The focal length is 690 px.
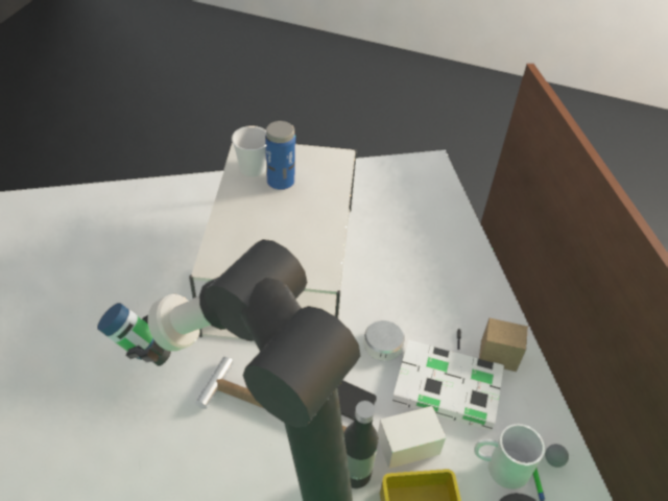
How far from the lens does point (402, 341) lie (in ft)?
4.668

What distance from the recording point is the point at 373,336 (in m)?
1.428

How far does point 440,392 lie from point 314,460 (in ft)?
1.883

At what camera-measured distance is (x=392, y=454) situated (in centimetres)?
122.9

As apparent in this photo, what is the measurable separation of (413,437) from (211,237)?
1.806ft

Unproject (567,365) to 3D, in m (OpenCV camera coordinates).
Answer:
(0.587, 0.290, 1.732)

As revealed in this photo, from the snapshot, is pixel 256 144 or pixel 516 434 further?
pixel 256 144

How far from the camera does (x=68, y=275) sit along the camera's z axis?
5.072ft

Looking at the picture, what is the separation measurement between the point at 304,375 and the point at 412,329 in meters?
0.811

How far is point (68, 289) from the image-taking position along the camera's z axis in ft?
4.980

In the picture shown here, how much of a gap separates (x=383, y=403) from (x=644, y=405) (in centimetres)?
54.9

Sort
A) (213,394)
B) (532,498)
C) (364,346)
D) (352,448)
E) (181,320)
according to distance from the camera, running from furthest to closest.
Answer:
(364,346)
(213,394)
(532,498)
(352,448)
(181,320)

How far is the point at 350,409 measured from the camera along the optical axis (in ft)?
4.399

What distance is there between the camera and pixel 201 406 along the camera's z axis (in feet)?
4.362

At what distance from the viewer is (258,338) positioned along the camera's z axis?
78.1cm

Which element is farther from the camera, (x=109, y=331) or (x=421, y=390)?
(x=421, y=390)

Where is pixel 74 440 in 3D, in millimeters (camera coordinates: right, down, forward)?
(-482, 354, 1279)
